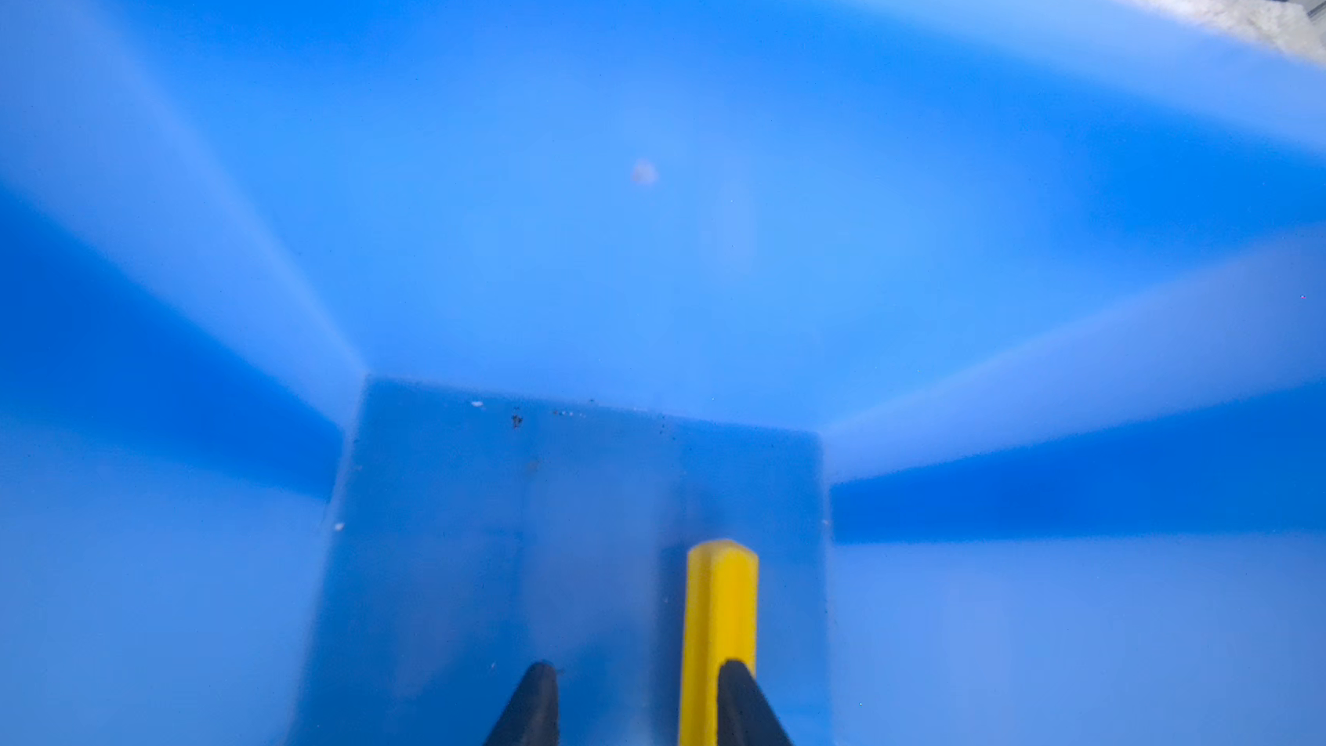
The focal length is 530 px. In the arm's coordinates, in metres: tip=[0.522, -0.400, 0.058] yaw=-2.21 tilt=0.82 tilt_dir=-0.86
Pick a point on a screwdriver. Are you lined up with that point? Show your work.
Screwdriver: pixel (718, 605)
Spot straight below the gripper: (601, 662)
Gap right in the image: about 0.023 m
Gap up in the image: about 0.012 m
Image right, in the arm's axes = (cos(yaw), sin(yaw)) = (cos(-2.21), sin(-2.21)) = (-0.597, -0.803)
Image up, in the arm's axes = (-sin(yaw), cos(yaw)) = (0.803, -0.597)
Move = gap right * image right + gap up * image up = 0.023 * (-0.597, -0.803) + 0.012 * (0.803, -0.597) = (-0.004, -0.026) m
New position = tip + move = (0.522, -0.400) + (-0.004, -0.026) = (0.518, -0.426) m
Distance to move = sqrt((-0.004)^2 + (-0.026)^2) = 0.026 m
Lined up (within 0.02 m)? 0.026 >= 0.02, so no
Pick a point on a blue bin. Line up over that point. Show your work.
Blue bin: pixel (630, 149)
Spot straight below the gripper: (601, 662)
Gap right in the image: about -0.013 m (measured in the arm's xy plane; from this camera angle, the point appears right of the landing spot)
Gap up in the image: about 0.059 m
Image right, in the arm's axes = (cos(yaw), sin(yaw)) = (cos(-2.21), sin(-2.21)) = (-0.597, -0.803)
Image up, in the arm's axes = (-sin(yaw), cos(yaw)) = (0.803, -0.597)
Move = gap right * image right + gap up * image up = -0.013 * (-0.597, -0.803) + 0.059 * (0.803, -0.597) = (0.055, -0.025) m
New position = tip + move = (0.522, -0.400) + (0.055, -0.025) = (0.577, -0.425) m
Distance to move = sqrt(0.055^2 + (-0.025)^2) = 0.060 m
Already lined up (within 0.02 m)? 0.060 >= 0.02, so no
